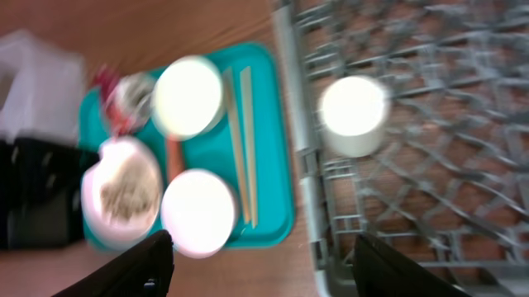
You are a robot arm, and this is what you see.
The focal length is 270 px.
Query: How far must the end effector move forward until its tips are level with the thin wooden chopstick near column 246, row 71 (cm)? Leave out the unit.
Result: 35.9
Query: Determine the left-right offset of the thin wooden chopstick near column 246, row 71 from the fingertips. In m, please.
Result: 0.027 to the left
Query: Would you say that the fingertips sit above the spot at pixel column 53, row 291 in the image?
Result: yes
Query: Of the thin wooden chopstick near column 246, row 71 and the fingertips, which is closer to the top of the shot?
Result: the thin wooden chopstick near column 246, row 71
